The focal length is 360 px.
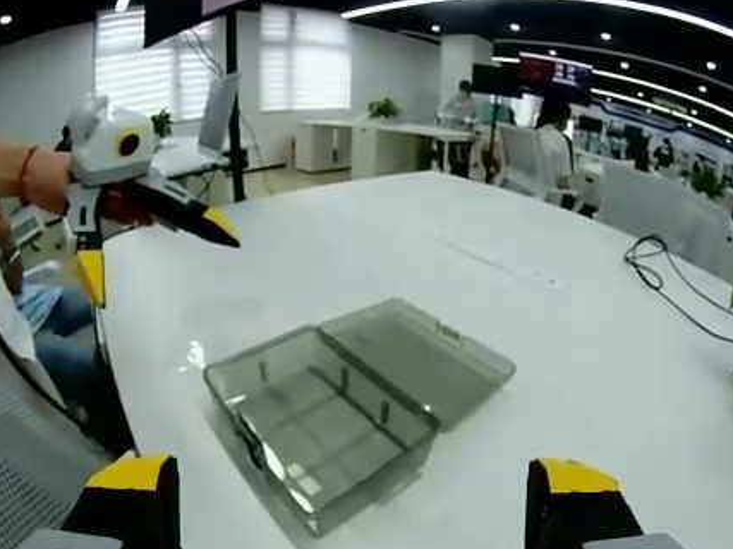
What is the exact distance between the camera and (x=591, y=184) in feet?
6.642

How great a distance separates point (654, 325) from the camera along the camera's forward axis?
0.441m

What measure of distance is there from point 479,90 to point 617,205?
297.9cm

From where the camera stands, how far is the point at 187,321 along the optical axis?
1.354 ft

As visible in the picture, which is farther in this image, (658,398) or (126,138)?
(658,398)

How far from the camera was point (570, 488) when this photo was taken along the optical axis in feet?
0.353

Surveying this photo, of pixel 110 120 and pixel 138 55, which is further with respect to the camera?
pixel 138 55

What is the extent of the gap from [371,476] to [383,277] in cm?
36.5

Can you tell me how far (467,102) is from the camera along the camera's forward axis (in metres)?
4.056

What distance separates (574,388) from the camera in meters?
0.327

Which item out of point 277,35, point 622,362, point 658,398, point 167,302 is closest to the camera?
point 658,398

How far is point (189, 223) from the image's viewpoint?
32.3 centimetres

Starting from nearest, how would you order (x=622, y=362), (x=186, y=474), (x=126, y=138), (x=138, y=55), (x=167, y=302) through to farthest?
(x=186, y=474) < (x=126, y=138) < (x=622, y=362) < (x=167, y=302) < (x=138, y=55)

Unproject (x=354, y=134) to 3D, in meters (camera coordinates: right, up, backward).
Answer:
(-0.131, 1.650, -4.058)

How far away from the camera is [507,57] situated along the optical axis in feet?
16.919

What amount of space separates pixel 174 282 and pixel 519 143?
2.050 m

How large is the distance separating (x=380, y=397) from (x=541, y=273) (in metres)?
0.428

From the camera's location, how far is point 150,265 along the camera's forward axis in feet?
1.819

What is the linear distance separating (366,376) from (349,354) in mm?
27

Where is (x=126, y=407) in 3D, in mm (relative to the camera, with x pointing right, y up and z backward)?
(-230, -124, -276)

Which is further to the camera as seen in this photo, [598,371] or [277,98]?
[277,98]

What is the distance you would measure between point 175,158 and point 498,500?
112.3 cm

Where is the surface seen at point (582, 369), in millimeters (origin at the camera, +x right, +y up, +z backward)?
(251, -105, -355)
